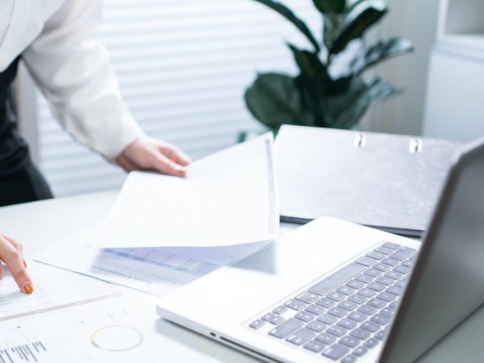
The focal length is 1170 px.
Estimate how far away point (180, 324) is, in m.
1.325
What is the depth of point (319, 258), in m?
1.436
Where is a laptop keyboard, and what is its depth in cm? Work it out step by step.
Position in the image: (343, 307)
Edges: (274, 337), (415, 257)
Size in the image = √((415 − 274)² + (337 − 257)²) = 162 px
Real size ≈ 18.2 cm
Distance = focal length × real size / size in the image = 1170 × 18.2 / 162 = 131.4 cm
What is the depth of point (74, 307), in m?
1.370
